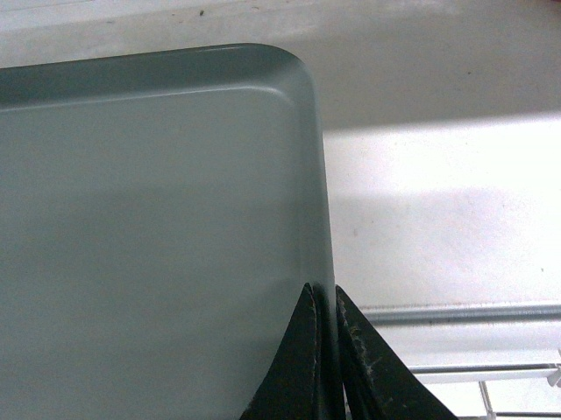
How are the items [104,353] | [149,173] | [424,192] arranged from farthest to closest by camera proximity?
[424,192]
[149,173]
[104,353]

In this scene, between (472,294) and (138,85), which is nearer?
(138,85)

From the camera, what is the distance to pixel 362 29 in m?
0.34

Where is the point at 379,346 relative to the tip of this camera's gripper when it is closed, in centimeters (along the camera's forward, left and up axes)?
(-2.6, -1.1, -0.5)

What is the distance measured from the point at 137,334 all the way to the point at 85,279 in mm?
29

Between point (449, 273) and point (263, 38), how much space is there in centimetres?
28.5

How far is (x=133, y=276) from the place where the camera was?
116 mm

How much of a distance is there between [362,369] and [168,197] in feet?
0.30

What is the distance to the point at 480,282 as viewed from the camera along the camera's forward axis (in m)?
0.20

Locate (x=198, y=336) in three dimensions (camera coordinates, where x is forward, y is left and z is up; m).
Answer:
(0.104, 0.026, -0.036)

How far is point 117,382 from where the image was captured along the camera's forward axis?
10.2 cm

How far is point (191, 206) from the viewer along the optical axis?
12.7 cm

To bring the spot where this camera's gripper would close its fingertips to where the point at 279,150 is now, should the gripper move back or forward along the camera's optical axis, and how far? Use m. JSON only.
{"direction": "forward", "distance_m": 0.035}

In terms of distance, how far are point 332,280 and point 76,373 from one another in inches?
3.20

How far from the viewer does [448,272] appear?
0.20 metres

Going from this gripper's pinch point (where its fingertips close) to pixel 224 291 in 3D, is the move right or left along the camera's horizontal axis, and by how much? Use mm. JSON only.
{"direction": "left", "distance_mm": 28}

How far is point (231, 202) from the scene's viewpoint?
4.96 inches

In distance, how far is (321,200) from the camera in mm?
104

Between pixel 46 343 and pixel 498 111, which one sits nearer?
pixel 46 343

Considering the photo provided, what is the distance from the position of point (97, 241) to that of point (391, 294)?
148 mm

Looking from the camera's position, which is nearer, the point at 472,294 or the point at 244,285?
the point at 244,285

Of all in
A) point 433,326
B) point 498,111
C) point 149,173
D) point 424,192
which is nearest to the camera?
point 149,173

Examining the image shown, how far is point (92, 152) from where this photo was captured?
0.474 ft

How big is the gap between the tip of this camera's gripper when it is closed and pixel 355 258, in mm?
108

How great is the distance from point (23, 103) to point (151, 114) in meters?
0.07

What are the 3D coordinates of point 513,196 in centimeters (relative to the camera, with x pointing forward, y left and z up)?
(21.4, -13.9, 1.2)

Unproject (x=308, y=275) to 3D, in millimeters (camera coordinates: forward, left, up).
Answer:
(108, -7, -18)
